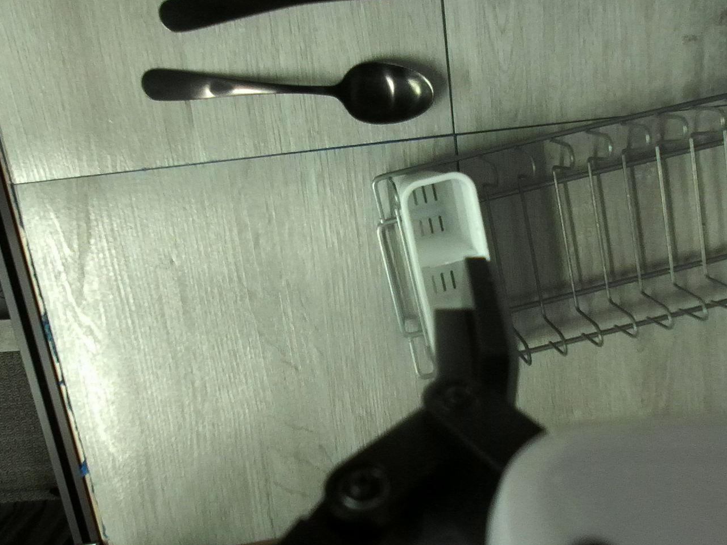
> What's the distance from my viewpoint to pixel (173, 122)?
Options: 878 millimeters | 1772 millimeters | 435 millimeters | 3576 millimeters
435 millimeters
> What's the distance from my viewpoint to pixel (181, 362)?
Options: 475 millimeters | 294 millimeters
475 millimeters
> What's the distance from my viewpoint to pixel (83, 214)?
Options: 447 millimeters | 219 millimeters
447 millimeters
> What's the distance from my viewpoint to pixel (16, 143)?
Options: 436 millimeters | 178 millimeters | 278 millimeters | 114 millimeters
436 millimeters
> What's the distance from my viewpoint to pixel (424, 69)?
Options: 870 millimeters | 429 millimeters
429 millimeters
